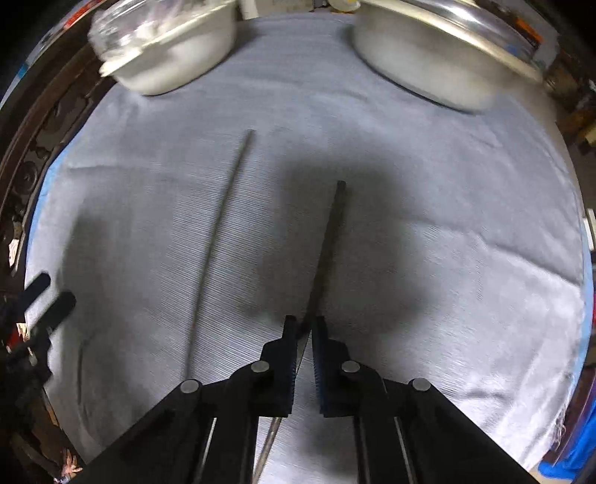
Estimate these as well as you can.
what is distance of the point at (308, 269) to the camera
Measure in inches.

approximately 5.3 in

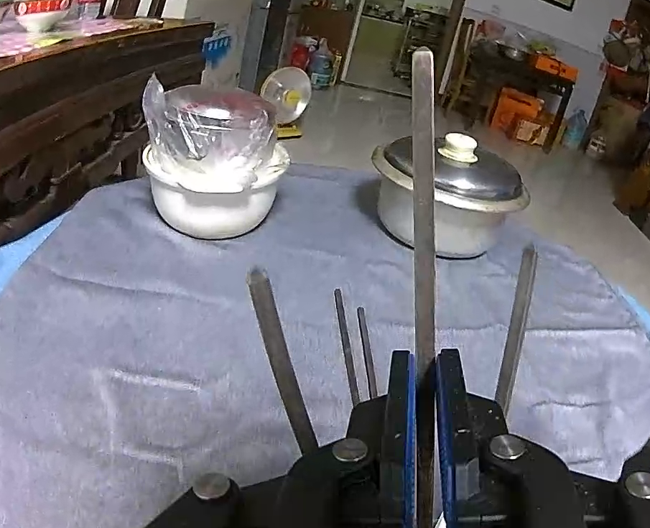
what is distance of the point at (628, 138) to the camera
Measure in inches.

approximately 143.7 in

